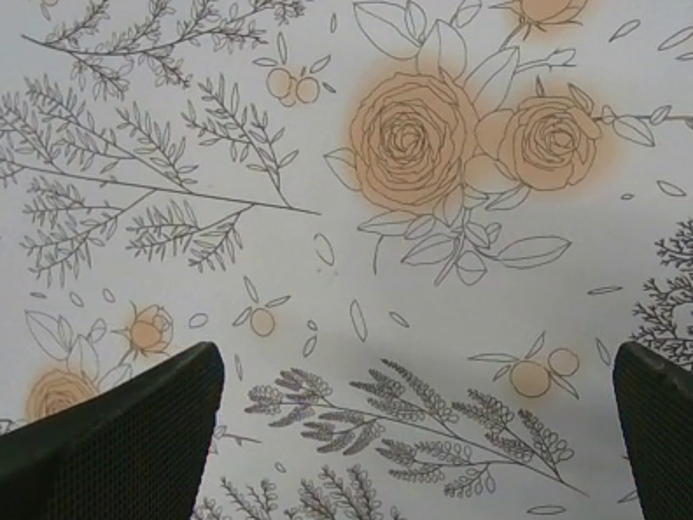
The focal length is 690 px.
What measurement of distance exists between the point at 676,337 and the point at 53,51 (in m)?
0.233

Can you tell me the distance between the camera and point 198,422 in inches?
5.40

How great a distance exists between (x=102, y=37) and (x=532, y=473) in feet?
0.673

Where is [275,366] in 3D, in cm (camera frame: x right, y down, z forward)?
(-2.3, 3.5, 22.9)

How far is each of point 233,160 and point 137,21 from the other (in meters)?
0.061

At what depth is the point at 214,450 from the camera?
242mm

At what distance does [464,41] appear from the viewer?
0.194m

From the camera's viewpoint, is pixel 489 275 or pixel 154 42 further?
pixel 154 42

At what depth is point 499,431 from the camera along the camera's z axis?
0.645 ft

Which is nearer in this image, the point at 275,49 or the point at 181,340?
the point at 275,49

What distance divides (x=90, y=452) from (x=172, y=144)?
16.2 cm

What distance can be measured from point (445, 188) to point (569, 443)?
0.267 feet

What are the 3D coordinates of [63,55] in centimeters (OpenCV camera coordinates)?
(-10.1, -7.4, 25.9)

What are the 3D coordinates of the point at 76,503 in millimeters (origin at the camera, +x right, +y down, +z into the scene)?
(-34, 31, 91)

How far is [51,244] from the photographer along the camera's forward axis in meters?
0.268

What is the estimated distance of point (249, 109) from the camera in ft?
0.744

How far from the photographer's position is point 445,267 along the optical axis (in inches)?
7.91

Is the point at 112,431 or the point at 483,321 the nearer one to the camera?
the point at 112,431

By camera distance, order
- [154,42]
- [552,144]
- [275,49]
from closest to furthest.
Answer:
[552,144] < [275,49] < [154,42]

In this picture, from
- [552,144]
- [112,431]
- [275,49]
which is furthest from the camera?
[275,49]

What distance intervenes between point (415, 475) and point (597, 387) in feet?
0.206

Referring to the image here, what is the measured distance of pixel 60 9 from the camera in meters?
0.259

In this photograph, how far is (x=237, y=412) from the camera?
237mm
